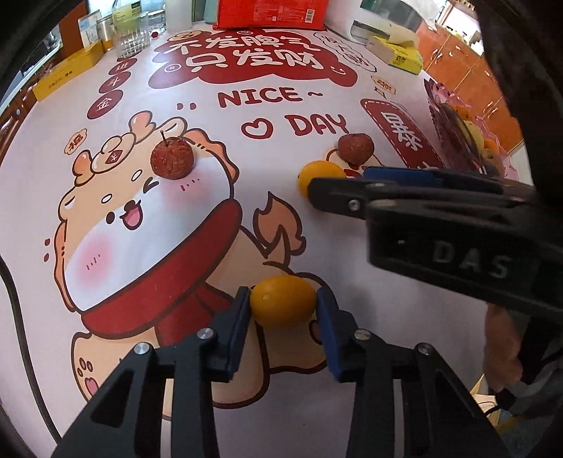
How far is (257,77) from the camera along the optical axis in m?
0.212

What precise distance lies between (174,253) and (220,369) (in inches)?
3.48

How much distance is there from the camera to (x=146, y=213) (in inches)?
5.26

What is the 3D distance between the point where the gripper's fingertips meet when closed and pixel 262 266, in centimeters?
2.1

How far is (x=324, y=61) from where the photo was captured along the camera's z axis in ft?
0.878

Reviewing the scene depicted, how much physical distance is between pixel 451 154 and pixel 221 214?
262mm

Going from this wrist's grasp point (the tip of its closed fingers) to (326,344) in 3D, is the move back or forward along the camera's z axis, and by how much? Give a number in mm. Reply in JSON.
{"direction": "back", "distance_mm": 46}

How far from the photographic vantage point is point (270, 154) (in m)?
0.169

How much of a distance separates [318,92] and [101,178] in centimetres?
25.4

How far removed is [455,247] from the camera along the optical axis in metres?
0.039

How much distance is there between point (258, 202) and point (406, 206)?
11.4 centimetres

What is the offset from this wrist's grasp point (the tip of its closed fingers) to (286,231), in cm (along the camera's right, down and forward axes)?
(0.5, -4.0, 1.7)

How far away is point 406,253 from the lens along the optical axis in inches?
1.99

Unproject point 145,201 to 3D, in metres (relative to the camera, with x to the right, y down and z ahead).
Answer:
(-0.100, -0.028, 0.136)

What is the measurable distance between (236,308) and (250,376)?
5.2 cm

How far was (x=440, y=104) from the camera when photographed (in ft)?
0.530

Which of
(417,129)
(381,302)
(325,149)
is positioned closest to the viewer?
(381,302)

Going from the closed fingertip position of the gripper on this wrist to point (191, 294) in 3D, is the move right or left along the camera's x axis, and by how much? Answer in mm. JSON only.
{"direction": "left", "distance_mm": 54}

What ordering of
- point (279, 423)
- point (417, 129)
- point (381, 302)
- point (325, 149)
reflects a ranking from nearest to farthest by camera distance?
1. point (279, 423)
2. point (381, 302)
3. point (325, 149)
4. point (417, 129)

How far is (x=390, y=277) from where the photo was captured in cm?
15.1

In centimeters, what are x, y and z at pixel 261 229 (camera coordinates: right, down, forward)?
(-1.3, -0.6, 14.5)

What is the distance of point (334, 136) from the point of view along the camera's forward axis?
19.2cm

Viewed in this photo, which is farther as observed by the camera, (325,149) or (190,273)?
(325,149)

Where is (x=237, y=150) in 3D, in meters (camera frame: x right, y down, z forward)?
(-0.035, -0.073, 0.165)

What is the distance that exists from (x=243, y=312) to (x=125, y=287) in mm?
87

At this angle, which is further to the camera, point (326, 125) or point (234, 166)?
point (326, 125)
